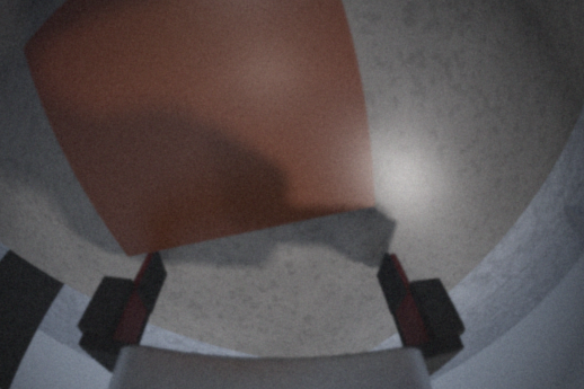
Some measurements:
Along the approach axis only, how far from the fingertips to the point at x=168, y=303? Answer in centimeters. 0.5 centimeters ahead.
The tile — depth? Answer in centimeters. It's 6.0 centimeters away.
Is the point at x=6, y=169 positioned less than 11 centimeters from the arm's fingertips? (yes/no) No
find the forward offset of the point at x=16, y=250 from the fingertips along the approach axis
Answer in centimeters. Approx. 0.7 centimeters.
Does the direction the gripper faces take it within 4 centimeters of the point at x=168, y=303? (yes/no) No
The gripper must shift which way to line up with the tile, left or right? That's left.
